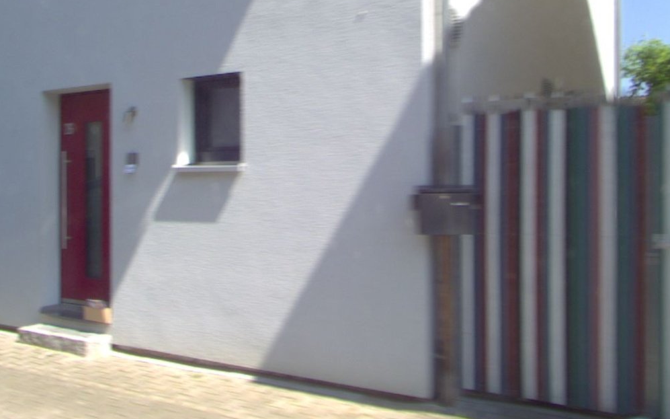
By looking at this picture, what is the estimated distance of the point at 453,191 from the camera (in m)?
4.39

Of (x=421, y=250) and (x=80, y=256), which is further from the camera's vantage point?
(x=80, y=256)

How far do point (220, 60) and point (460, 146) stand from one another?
83.0 inches

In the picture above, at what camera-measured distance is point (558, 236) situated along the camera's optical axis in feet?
14.3

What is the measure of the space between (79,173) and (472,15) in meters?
4.06

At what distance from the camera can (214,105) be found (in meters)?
5.88

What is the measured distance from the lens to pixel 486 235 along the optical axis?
15.0ft

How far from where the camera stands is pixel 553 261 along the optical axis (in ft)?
14.4

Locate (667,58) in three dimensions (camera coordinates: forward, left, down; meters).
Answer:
(13.35, -6.65, -2.92)

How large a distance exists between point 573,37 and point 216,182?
586 cm

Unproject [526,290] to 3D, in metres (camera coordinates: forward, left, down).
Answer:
(4.45, -1.27, 0.51)

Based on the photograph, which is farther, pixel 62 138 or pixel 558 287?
pixel 62 138

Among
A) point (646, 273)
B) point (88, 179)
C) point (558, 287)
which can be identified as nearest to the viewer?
point (646, 273)

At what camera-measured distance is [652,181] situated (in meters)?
4.11

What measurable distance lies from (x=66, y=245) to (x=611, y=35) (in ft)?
33.5

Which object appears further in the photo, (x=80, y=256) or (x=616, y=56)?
(x=616, y=56)

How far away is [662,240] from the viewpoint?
4.12 meters

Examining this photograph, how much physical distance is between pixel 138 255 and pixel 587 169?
379 cm

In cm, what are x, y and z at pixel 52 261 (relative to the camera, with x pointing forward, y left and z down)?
(666, 288, 51)

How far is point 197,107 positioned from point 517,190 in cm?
283

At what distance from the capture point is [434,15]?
453cm

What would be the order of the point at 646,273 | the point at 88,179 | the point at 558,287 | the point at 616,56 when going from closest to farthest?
the point at 646,273
the point at 558,287
the point at 88,179
the point at 616,56

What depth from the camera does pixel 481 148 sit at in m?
4.61
